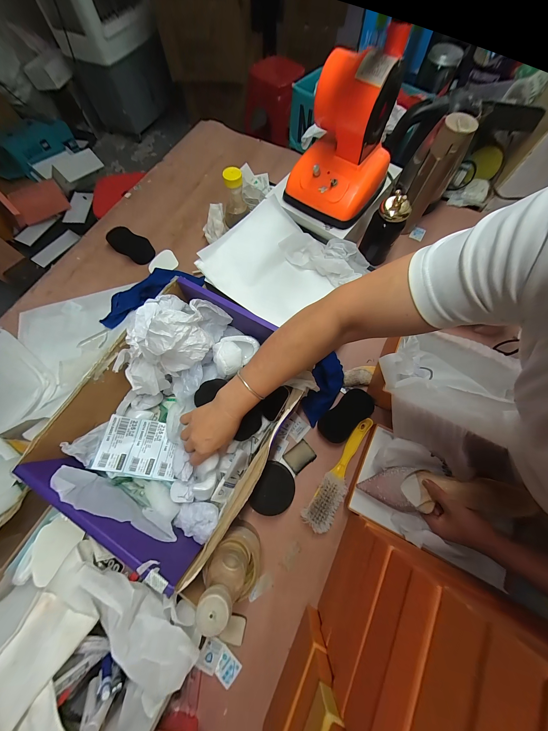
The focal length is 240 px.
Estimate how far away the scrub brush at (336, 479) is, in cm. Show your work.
Opposite edges: (373, 423), (309, 527)
Actual size across the line of sight ≈ 24.3 cm
Apparent size = √((373 - 309)² + (527 - 423)²) = 122 px
Depth = focal length · actual size / apparent size = 240 · 24.3 / 122 = 47.8 cm
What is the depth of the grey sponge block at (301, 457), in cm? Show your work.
Opposite edges: (288, 467), (311, 447)
Actual size across the line of sight ≈ 6.3 cm
Apparent size = √((311 - 288)² + (467 - 447)²) = 30 px
Depth = focal length · actual size / apparent size = 240 · 6.3 / 30 = 50.4 cm
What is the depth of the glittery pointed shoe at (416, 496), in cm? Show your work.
Opposite edges: (359, 483), (539, 509)
Actual size across the line of sight ≈ 33.2 cm
Apparent size = √((539 - 359)² + (509 - 483)²) = 182 px
Depth = focal length · actual size / apparent size = 240 · 33.2 / 182 = 43.8 cm
